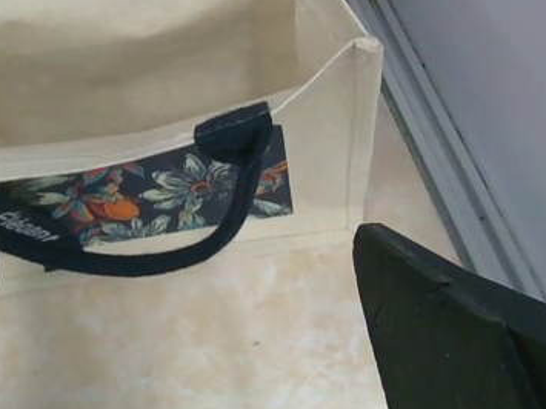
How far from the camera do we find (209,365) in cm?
47.4

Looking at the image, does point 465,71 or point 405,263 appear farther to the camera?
point 465,71

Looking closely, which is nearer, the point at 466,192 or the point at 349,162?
the point at 349,162

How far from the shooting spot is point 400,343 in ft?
0.418

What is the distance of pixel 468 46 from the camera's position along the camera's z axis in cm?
51.3

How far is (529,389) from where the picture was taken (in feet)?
0.274

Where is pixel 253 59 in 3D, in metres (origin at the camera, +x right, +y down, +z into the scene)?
(-0.016, -0.115, 0.470)

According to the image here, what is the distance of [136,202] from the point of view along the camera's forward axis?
445 mm

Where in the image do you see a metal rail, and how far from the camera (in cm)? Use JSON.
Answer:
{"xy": [422, 82], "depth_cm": 59.2}

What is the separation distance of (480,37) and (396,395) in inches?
16.59

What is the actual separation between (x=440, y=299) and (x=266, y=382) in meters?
0.381

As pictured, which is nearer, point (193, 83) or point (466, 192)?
point (193, 83)

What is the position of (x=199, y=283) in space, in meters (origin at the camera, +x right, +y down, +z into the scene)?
(-0.061, 0.064, 0.494)

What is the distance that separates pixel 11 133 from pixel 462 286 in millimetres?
465

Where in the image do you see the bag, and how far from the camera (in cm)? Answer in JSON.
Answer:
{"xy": [68, 51], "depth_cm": 40.0}

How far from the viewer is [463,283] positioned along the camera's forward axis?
0.360ft

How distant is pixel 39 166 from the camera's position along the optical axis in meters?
0.291

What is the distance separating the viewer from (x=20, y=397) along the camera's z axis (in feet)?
1.534

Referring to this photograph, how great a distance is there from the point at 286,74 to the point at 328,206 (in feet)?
0.371
